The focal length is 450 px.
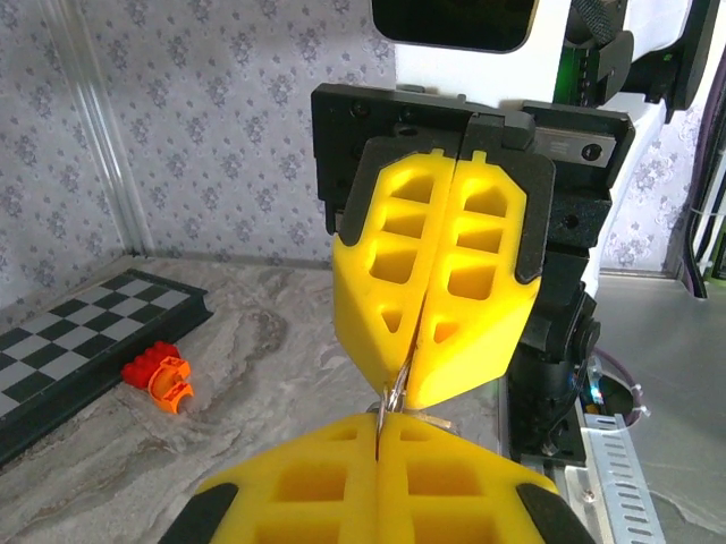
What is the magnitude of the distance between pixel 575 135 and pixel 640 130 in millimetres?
335

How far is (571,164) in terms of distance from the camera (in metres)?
0.142

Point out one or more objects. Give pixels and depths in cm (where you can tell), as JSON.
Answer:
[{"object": "keyring", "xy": [396, 392]}, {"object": "orange block", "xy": [160, 377], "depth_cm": 53.4}]

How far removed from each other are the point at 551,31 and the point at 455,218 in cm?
6.5

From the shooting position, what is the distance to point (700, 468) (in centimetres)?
41.3

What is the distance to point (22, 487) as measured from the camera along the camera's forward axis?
1.400ft

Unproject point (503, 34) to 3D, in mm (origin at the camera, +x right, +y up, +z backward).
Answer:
(35, 61, -113)

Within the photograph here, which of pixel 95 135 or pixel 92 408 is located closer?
pixel 92 408

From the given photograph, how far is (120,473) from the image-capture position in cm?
43.6

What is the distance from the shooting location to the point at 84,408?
514 millimetres

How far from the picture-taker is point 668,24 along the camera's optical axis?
14.19 inches

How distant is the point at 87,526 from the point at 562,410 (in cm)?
46.3

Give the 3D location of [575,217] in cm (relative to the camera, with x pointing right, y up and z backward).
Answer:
(7.0, 1.9, -14.9)

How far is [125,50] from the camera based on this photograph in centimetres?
75.6

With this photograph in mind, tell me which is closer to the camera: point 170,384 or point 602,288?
point 170,384

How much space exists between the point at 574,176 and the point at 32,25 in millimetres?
897

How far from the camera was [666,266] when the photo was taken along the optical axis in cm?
71.6

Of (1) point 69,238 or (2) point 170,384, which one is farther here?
(1) point 69,238
